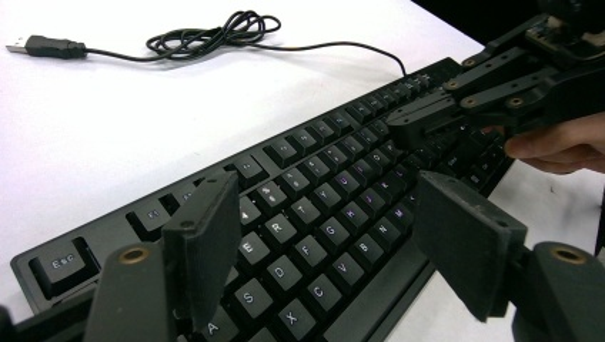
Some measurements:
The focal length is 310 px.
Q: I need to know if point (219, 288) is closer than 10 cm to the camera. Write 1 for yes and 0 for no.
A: 1
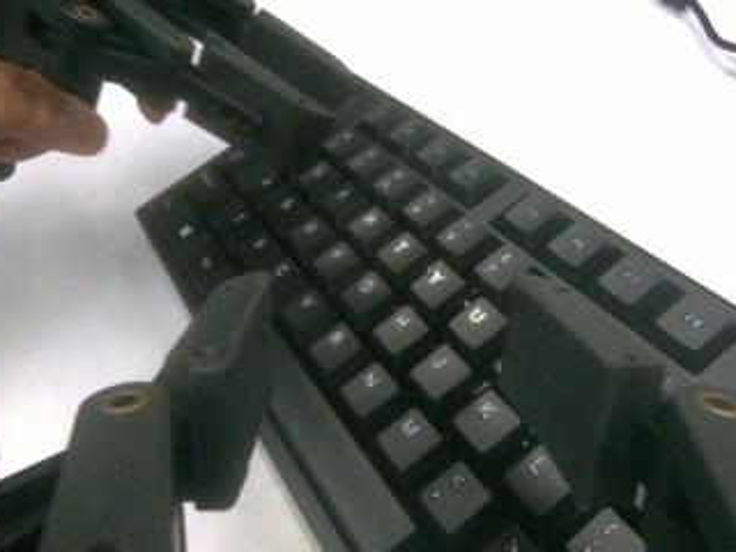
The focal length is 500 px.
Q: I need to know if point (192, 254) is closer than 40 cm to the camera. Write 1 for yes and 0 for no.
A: 1
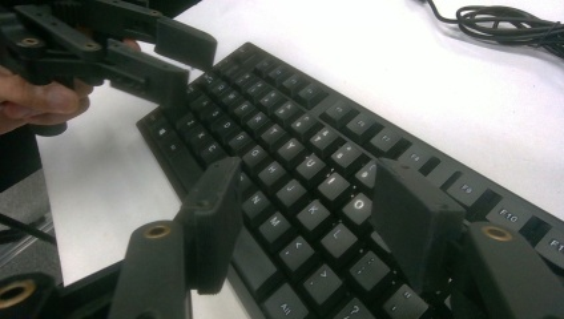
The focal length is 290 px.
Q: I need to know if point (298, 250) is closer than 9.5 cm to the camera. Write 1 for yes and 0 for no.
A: 0
